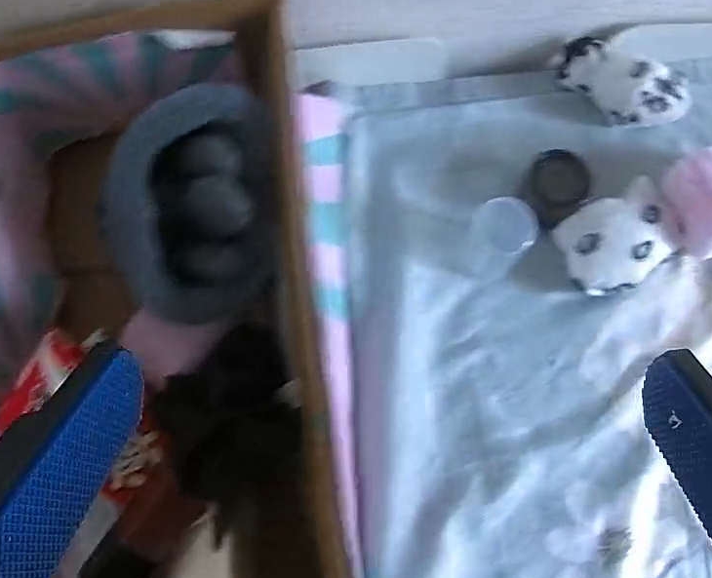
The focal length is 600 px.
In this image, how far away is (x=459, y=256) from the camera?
33.8 cm

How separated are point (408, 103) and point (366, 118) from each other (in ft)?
0.093

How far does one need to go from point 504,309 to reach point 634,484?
12.7cm

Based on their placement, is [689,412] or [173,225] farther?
[173,225]

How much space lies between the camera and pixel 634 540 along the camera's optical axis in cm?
29.0

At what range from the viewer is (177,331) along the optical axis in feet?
0.928

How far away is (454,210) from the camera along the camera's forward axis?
0.345 m

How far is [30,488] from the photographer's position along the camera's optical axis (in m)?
0.075

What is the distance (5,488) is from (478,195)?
314 millimetres

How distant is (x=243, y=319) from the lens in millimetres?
272

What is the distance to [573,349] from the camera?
322mm

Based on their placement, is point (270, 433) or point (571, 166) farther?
point (571, 166)

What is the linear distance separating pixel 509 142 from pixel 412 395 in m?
0.166

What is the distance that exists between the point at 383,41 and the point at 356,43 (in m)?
0.016

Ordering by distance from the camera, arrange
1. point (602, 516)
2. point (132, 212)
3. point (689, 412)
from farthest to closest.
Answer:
1. point (602, 516)
2. point (132, 212)
3. point (689, 412)

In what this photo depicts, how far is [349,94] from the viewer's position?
358 millimetres

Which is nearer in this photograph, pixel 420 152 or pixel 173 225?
pixel 173 225

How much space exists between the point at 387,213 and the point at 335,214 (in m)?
0.031

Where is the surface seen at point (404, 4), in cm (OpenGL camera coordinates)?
(2.5, 15.3, -29.7)

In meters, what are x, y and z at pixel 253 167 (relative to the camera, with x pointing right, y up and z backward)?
(-0.044, 0.051, -0.250)

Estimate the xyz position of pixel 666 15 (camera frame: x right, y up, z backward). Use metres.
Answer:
(0.197, 0.168, -0.314)

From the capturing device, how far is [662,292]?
32.6 cm

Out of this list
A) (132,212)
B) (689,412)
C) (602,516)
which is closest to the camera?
(689,412)
